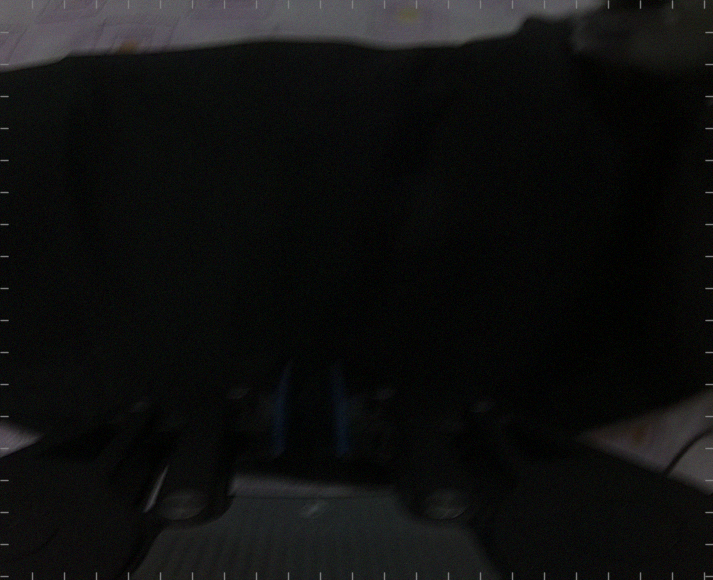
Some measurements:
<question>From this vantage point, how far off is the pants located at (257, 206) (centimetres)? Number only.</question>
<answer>13.9</answer>
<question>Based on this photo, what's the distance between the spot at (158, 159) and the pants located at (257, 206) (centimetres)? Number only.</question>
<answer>4.0</answer>
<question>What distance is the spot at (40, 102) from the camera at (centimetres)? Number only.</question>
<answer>13.2</answer>
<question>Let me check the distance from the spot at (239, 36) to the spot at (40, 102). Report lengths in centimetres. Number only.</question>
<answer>8.7</answer>
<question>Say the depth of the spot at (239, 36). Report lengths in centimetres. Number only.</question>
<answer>15.7</answer>
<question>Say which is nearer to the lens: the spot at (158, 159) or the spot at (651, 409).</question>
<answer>spot at (158, 159)</answer>
